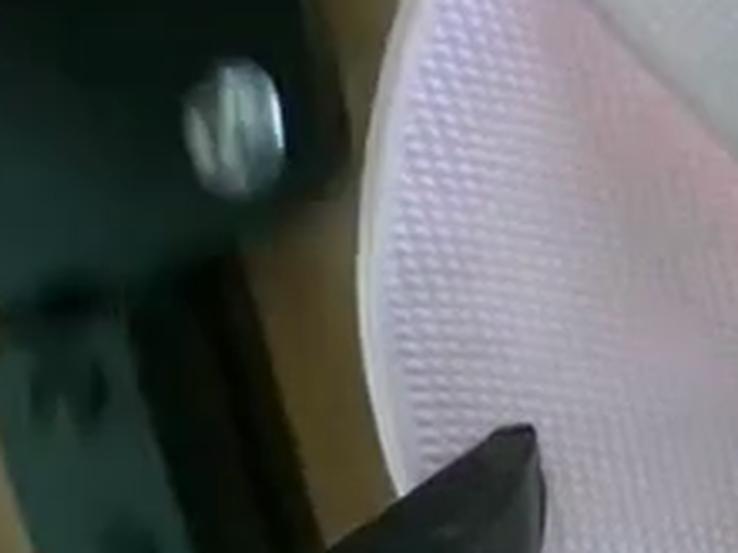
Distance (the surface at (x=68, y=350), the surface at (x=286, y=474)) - 3 centimetres
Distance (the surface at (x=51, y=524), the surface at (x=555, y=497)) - 5 centimetres
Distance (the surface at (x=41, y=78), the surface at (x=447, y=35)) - 4 centimetres
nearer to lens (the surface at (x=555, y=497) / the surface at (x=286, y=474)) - The surface at (x=555, y=497)
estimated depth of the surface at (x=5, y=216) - 12 centimetres
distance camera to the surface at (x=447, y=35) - 11 centimetres
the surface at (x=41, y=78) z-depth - 12 centimetres
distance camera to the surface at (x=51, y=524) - 13 centimetres
